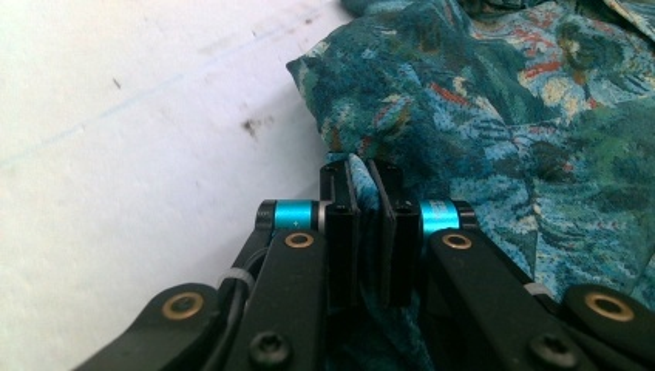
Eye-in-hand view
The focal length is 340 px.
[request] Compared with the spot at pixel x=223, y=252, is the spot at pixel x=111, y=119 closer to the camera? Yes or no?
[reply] No.
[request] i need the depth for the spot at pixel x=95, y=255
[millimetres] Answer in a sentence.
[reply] Along the camera's viewing axis, the spot at pixel x=95, y=255 is 99 millimeters out.
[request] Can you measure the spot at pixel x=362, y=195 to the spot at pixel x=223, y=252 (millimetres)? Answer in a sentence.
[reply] The actual distance between the spot at pixel x=362, y=195 and the spot at pixel x=223, y=252 is close to 48 millimeters.
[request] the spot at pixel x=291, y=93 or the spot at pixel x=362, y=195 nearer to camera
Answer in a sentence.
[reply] In this photo, of the spot at pixel x=291, y=93 and the spot at pixel x=362, y=195, the one closer to the camera is the spot at pixel x=362, y=195.
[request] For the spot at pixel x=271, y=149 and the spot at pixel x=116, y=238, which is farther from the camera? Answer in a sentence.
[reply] Looking at the spot at pixel x=271, y=149 and the spot at pixel x=116, y=238, the one further back is the spot at pixel x=271, y=149.
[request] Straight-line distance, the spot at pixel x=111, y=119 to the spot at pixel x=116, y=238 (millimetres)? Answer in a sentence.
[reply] Going straight from the spot at pixel x=111, y=119 to the spot at pixel x=116, y=238 covers 50 millimeters.
